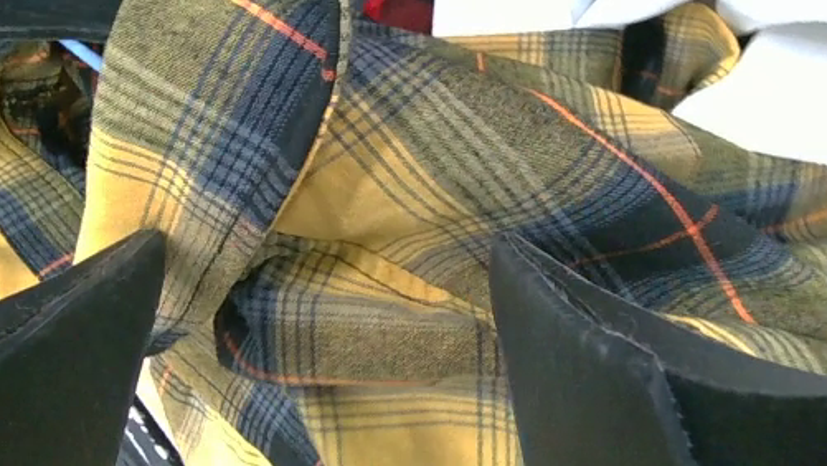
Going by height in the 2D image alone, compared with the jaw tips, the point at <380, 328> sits lower.
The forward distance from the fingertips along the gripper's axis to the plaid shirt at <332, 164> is 0.4 inches.
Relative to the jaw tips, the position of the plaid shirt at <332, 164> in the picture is higher.
